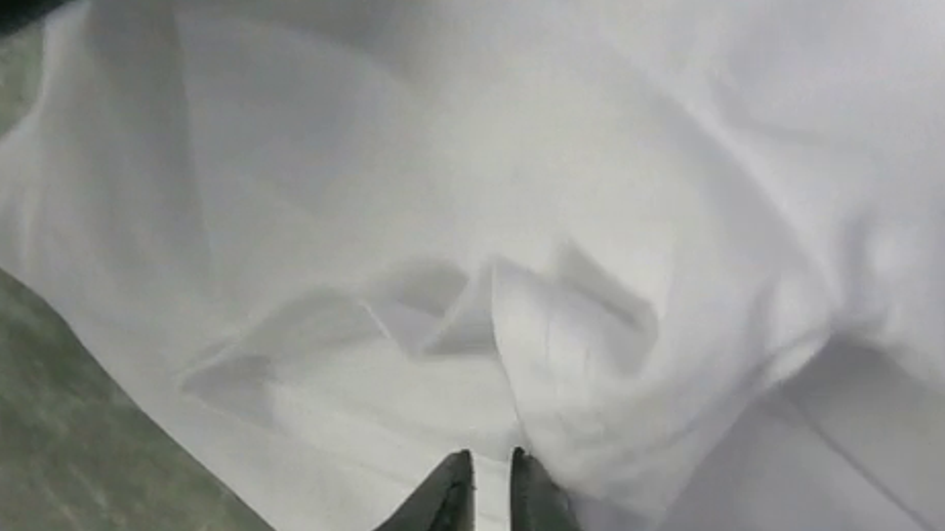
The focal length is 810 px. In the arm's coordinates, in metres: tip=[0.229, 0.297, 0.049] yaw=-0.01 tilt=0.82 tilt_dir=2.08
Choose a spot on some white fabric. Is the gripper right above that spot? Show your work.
White fabric: at (400, 175)
Spot straight below the gripper: (556, 439)
Gap right in the picture ≈ -0.045 m
Gap up in the picture ≈ 0.058 m
Picture right, in the arm's axes = (cos(yaw), sin(yaw)) = (cos(-0.01), sin(-0.01)) = (1.000, -0.010)
Picture up, in the arm's axes = (-sin(yaw), cos(yaw)) = (0.010, 1.000)
Move = gap right · picture right + gap up · picture up = -0.045 · (1.000, -0.010) + 0.058 · (0.010, 1.000) = (-0.044, 0.058) m
New position = tip + move = (0.229, 0.297) + (-0.044, 0.058) = (0.185, 0.355) m
Distance to move = √((-0.044)² + 0.058²) = 0.073 m
Lined up (within 0.02 m)? 0.073 ≥ 0.02, so no
